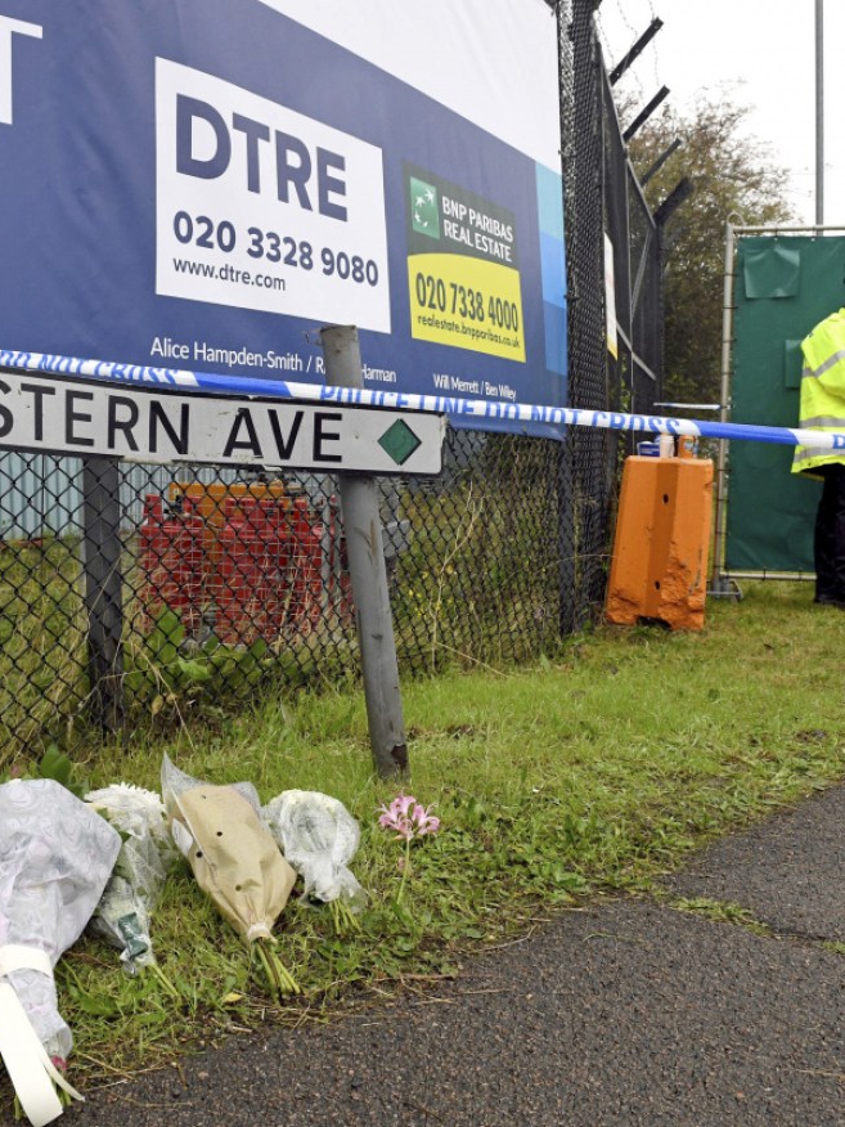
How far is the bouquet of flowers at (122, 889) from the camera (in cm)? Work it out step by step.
Edges: (125, 783), (137, 971)
Physical size ≈ 38.8 cm
Size in the image = sqrt((137 - 125)^2 + (971 - 783)^2) = 188 px
Focal length ≈ 1170 px
Distance from the camera = focal length * physical size / size in the image = 1170 * 38.8 / 188 = 241.5 cm
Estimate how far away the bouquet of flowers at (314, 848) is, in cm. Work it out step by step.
Edges: (295, 789), (359, 908)
Physical size ≈ 29.5 cm
Size in the image = sqrt((359 - 295)^2 + (908 - 789)^2) = 135 px
Distance from the camera = focal length * physical size / size in the image = 1170 * 29.5 / 135 = 255.7 cm
